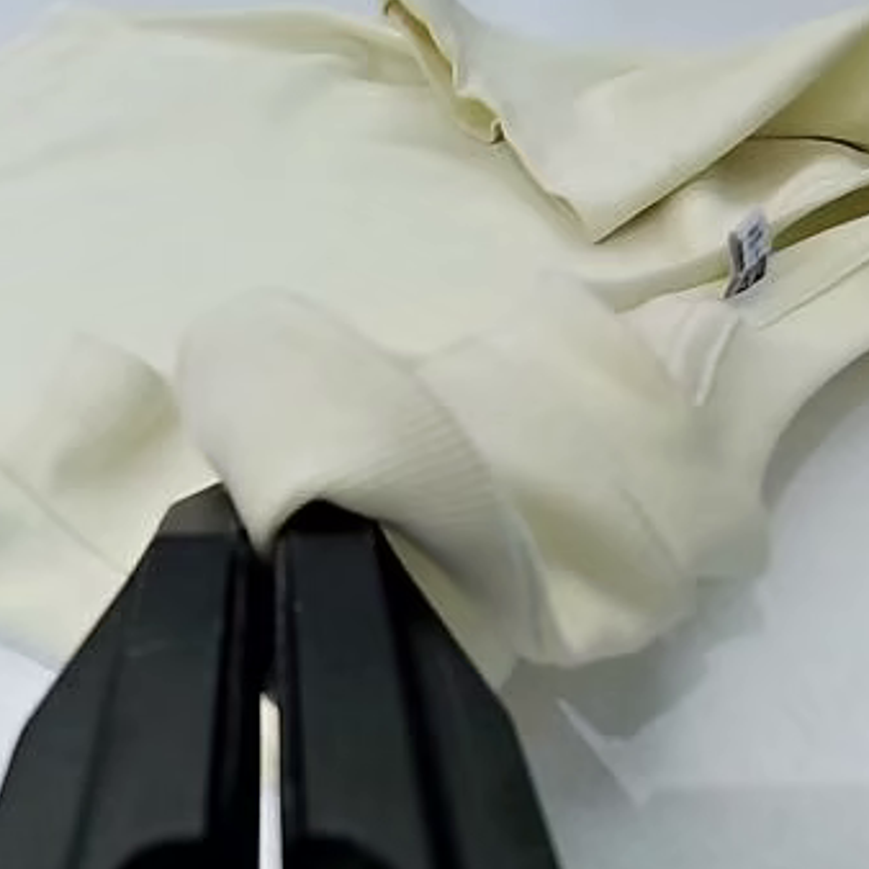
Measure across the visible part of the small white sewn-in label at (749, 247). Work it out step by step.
Physical size ~ 1.9 cm
Endpoints: (746, 288), (753, 211)
Size in pixels = sqrt((753 - 746)**2 + (288 - 211)**2) = 77 px
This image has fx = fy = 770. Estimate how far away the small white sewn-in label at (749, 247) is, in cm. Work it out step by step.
Depth = focal length * physical size / size in pixels = 770 * 1.9 / 77 = 19.0 cm
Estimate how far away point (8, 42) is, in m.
0.42
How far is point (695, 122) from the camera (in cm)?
21.6
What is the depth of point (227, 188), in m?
0.28
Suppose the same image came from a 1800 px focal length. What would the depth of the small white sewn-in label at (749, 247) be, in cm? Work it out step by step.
Depth = focal length * physical size / size in pixels = 1800 * 1.9 / 77 = 44.4 cm
